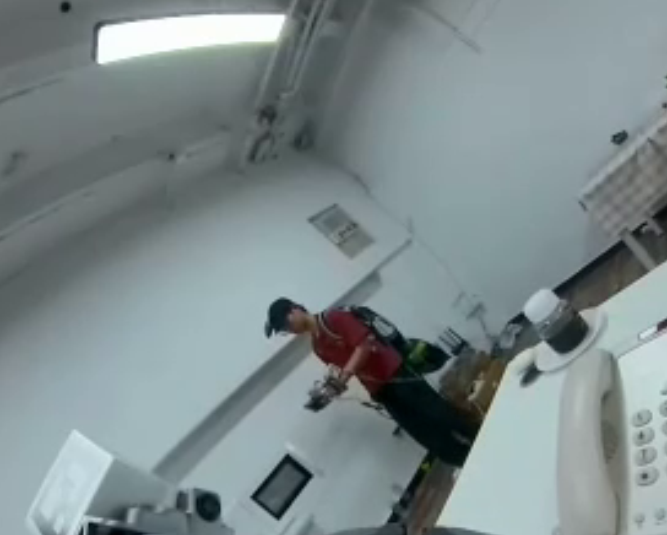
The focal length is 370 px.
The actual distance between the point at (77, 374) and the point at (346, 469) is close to 5.6 feet.
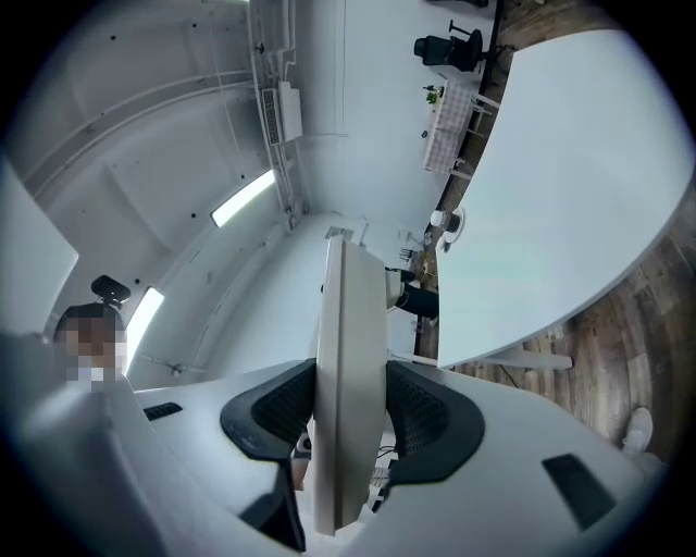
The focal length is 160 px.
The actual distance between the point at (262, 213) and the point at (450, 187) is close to 10.4 feet.
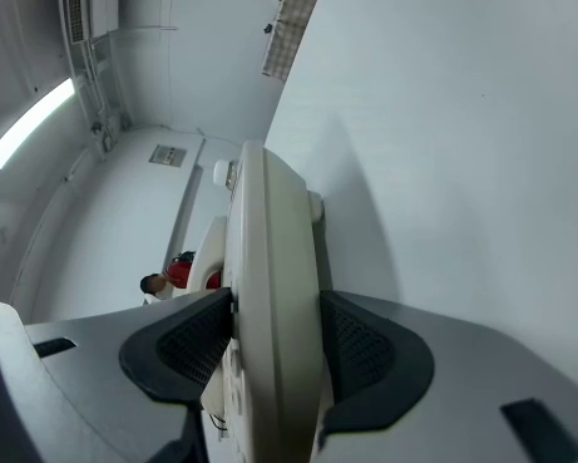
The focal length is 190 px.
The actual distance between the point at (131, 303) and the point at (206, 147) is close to 8.0 feet.
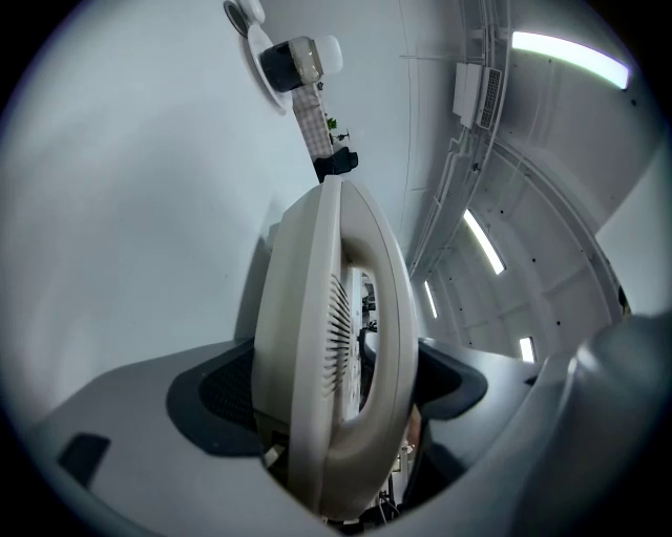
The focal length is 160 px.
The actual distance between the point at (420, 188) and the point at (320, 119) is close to 8.8 feet.
